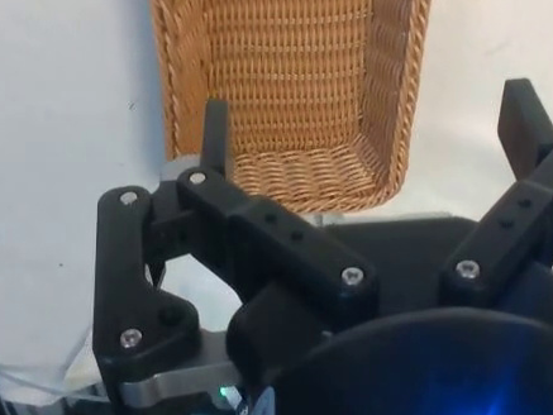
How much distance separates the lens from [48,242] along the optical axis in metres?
0.745

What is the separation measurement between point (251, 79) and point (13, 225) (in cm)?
28.0

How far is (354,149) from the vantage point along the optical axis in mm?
665

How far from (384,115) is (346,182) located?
73 millimetres

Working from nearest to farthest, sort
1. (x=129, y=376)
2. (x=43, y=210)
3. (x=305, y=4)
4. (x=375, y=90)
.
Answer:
(x=129, y=376) → (x=305, y=4) → (x=375, y=90) → (x=43, y=210)

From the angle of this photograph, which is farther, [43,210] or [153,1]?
[43,210]

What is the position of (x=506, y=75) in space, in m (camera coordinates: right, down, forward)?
(0.192, -0.110, 0.647)

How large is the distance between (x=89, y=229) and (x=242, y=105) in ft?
0.694

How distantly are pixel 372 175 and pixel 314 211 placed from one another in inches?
2.30

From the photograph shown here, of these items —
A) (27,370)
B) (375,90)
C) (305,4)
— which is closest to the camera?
(305,4)

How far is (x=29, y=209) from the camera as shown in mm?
713

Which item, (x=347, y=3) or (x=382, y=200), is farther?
(x=382, y=200)

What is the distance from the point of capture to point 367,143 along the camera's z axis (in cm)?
65.4

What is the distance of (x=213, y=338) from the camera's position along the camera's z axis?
0.148 m

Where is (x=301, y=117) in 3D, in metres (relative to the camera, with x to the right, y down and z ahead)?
(0.021, -0.076, 0.643)

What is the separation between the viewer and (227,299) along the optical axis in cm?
81.5

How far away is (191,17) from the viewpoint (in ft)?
1.814

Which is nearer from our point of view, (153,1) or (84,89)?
(153,1)

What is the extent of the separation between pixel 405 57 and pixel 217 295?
36.2cm

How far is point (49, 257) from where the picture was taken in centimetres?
75.9

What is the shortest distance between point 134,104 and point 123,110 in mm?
12

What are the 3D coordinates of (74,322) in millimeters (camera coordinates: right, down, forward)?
(-219, 124, 831)

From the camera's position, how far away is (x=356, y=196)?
649 millimetres
